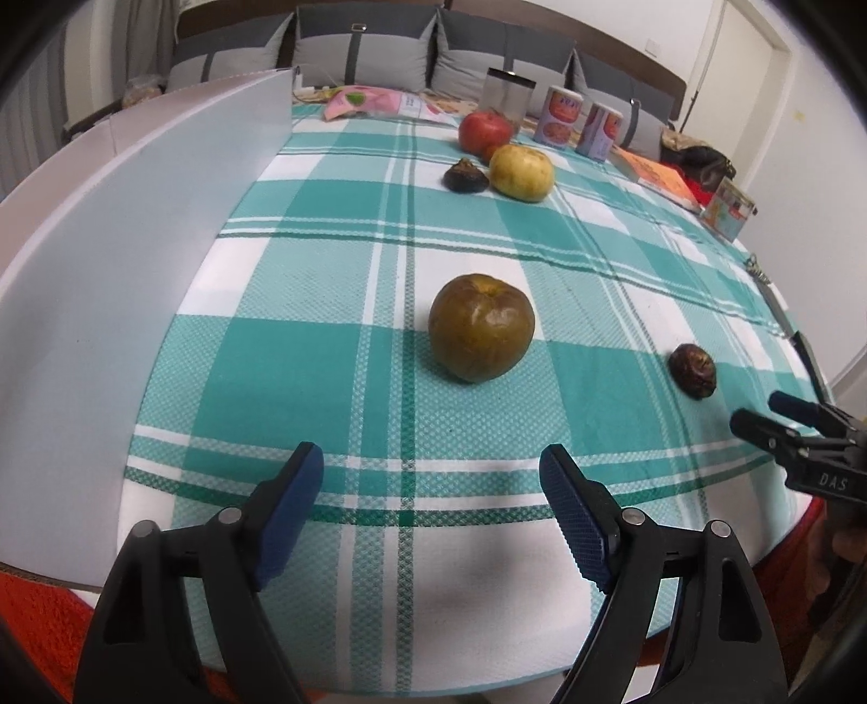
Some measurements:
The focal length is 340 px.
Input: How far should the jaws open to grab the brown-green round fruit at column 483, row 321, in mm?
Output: approximately 45 millimetres
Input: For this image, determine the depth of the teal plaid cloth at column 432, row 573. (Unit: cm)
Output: approximately 10.7 centimetres
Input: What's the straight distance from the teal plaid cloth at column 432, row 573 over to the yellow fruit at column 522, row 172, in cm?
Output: approximately 30.8 centimetres
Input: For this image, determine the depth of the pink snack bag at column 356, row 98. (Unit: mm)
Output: approximately 385 millimetres
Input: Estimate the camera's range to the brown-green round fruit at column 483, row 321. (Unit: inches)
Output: approximately 5.1 inches
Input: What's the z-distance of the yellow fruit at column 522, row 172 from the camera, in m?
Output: approximately 0.265 metres
